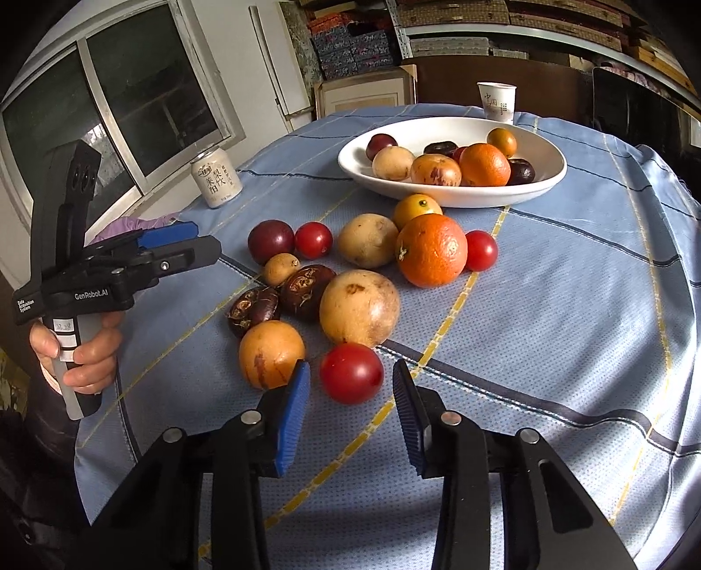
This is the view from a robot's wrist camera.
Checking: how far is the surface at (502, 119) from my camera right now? ~345 millimeters
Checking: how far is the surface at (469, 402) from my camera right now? ~119 millimeters
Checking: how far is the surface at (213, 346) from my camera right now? ~180 millimeters
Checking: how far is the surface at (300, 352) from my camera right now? ~140 millimeters
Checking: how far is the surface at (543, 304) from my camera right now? ~139 millimeters
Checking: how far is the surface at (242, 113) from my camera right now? ~1117 millimeters
